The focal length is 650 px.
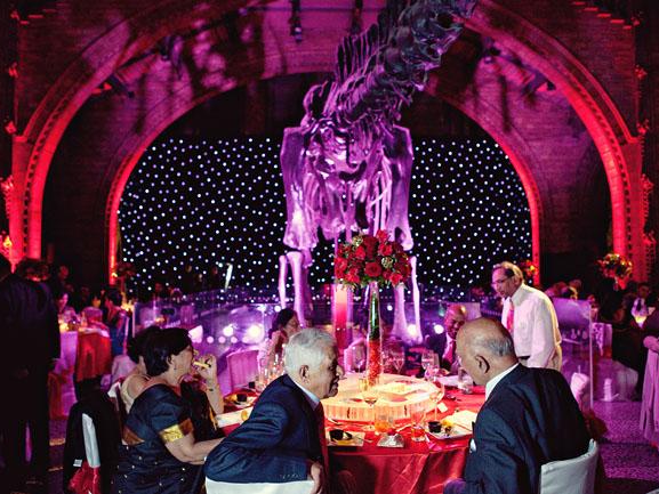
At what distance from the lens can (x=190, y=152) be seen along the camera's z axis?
15.2 meters

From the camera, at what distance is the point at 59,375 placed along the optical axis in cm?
628

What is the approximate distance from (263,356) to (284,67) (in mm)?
9929

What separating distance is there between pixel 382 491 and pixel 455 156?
13929 mm

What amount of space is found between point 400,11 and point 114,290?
21.9 ft

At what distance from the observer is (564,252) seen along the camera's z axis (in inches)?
534

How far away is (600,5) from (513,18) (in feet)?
4.50

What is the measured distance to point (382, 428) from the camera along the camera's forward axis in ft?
9.29

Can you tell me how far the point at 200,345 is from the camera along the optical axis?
801cm

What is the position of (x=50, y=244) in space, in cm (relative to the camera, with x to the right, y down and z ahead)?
(-540, -4, 1247)

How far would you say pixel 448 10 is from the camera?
2.94 metres

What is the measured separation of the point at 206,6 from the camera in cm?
942

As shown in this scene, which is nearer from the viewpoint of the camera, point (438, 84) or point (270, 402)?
point (270, 402)

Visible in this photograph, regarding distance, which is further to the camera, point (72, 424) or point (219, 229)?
point (219, 229)

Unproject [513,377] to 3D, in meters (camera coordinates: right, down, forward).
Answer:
(0.55, 0.39, 1.94)

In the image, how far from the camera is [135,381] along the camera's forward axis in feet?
9.25

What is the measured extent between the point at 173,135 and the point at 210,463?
1418 centimetres

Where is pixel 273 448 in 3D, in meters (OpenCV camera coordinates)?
(-0.16, 0.57, 1.81)

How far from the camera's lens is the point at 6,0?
8653mm

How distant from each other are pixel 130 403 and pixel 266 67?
10.9 m

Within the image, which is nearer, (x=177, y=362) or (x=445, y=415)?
(x=177, y=362)

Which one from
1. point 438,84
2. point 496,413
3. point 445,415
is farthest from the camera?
point 438,84

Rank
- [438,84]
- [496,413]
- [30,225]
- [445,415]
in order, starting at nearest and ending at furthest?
[496,413] < [445,415] < [30,225] < [438,84]
